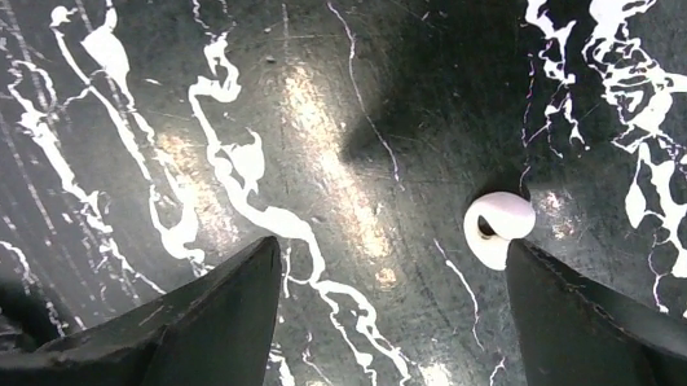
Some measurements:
(1) Distance from the end of the fingers to the white earbud, please. Reply in plain English.
Solution: 4.5 cm from the fingertips.
